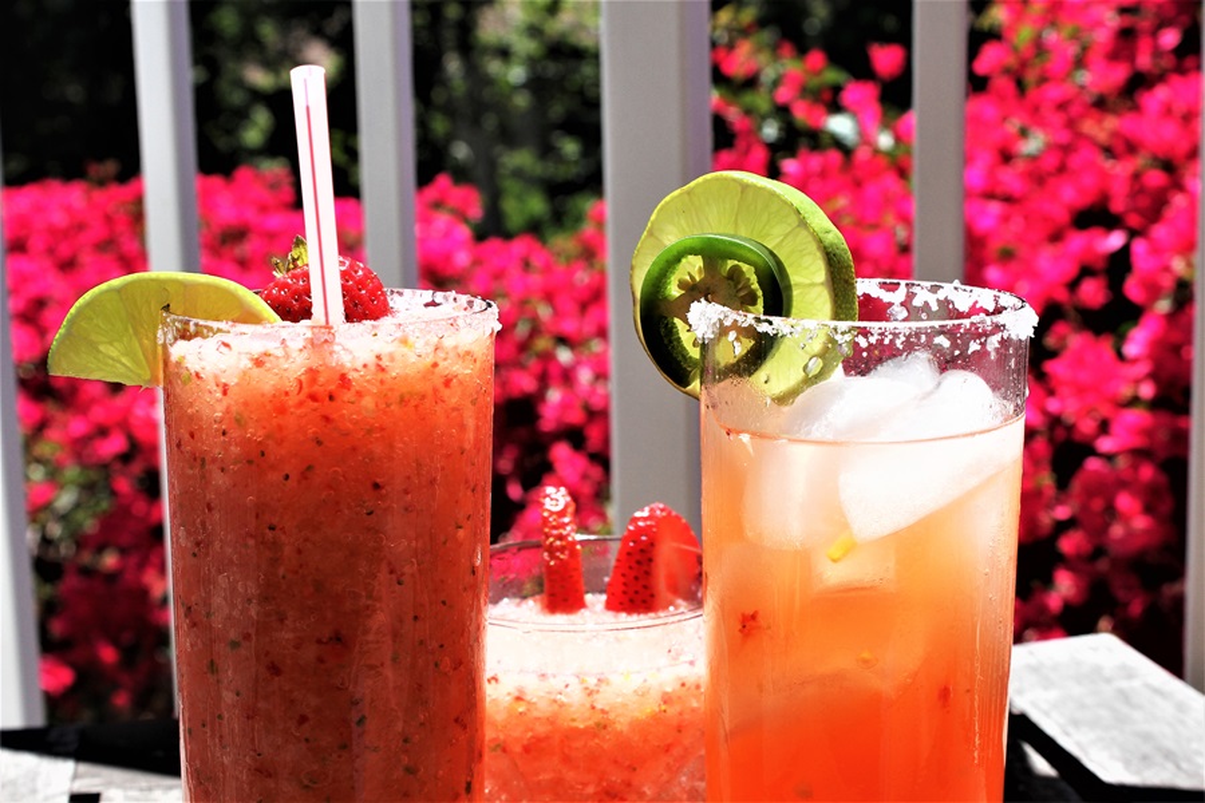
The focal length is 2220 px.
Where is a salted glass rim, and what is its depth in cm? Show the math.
Position in the image: (917, 289)
Edge pixels: (690, 319), (1030, 305)
Apparent span = √((1030 − 690)² + (319 − 305)²) = 340 px
Real span ≈ 7.8 cm
Depth = focal length × real span ÷ apparent span = 2220 × 7.8 ÷ 340 = 50.9 cm
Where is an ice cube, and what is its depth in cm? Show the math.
Position in the image: (917, 477)
Edge pixels: (841, 505), (1022, 438)
Apparent span = √((1022 − 841)² + (505 − 438)²) = 193 px
Real span ≈ 4.3 cm
Depth = focal length × real span ÷ apparent span = 2220 × 4.3 ÷ 193 = 49.5 cm
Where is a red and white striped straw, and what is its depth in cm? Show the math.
Position in the image: (316, 190)
Edge pixels: (305, 64), (332, 324)
Apparent span = √((332 − 305)² + (324 − 64)²) = 261 px
Real span ≈ 5.6 cm
Depth = focal length × real span ÷ apparent span = 2220 × 5.6 ÷ 261 = 47.6 cm
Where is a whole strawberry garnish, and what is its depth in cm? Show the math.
Position in the image: (301, 296)
Edge pixels: (271, 283), (387, 297)
Apparent span = √((387 − 271)² + (297 − 283)²) = 117 px
Real span ≈ 2.7 cm
Depth = focal length × real span ÷ apparent span = 2220 × 2.7 ÷ 117 = 51.2 cm
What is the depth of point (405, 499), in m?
0.490
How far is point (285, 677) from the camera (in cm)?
49.2
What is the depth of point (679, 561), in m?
0.592
